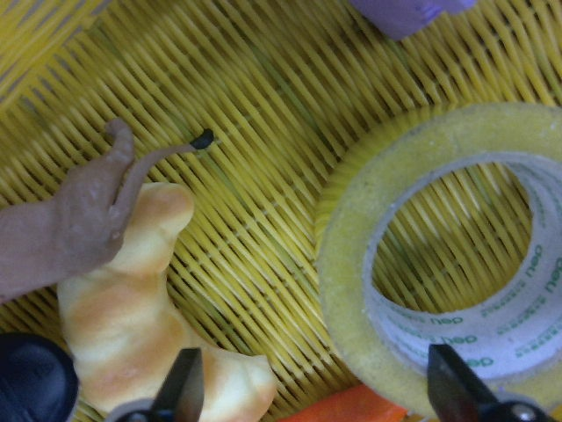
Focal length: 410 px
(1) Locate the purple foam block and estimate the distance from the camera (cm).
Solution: (x=413, y=13), 13 cm
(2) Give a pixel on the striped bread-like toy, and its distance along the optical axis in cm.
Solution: (x=124, y=300), 16 cm
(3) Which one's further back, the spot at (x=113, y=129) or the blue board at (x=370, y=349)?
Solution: no blue board visible
